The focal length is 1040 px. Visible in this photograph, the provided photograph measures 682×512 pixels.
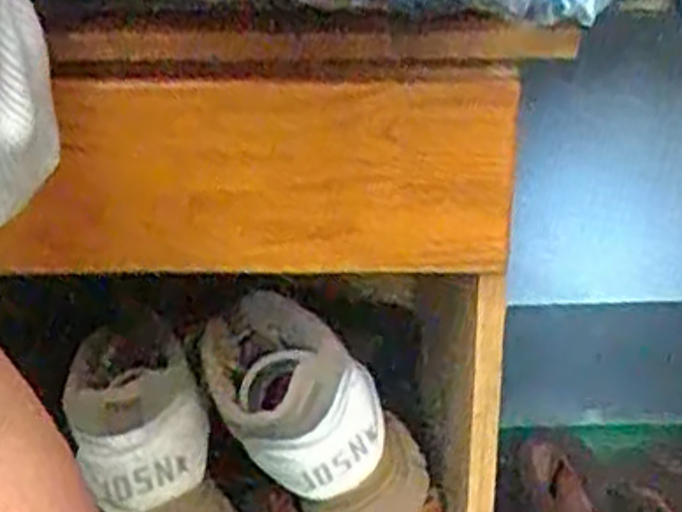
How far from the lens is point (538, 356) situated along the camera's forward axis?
43.11 inches

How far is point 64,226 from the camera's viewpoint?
55.1 centimetres

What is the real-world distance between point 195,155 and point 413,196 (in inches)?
4.68

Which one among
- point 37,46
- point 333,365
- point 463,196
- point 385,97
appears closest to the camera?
point 37,46

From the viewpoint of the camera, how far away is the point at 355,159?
52.9 centimetres

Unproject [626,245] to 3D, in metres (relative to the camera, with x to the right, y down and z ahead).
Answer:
(0.258, -0.009, 0.955)

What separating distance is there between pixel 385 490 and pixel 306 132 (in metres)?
0.264

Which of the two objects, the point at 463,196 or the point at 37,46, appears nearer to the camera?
the point at 37,46

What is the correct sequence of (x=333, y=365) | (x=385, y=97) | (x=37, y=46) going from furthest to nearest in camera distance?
(x=333, y=365) → (x=385, y=97) → (x=37, y=46)

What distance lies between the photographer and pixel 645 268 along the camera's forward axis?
986 millimetres

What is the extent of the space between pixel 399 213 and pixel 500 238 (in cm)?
5.6

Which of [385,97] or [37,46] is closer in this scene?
[37,46]

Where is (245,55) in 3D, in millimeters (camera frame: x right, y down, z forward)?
(-48, -100, 519)

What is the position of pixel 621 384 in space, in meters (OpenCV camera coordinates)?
(0.288, 0.132, 1.084)

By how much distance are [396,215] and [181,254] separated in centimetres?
11.5

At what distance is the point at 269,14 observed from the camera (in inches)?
19.04

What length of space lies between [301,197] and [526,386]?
64.0 centimetres

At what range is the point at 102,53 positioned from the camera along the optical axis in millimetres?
496

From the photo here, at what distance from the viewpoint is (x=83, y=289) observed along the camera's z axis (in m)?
0.648

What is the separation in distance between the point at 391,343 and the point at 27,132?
27.3 centimetres

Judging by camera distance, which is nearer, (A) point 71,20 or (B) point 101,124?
(A) point 71,20

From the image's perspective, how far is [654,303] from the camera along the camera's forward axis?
1.029 meters

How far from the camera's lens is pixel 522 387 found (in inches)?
44.07
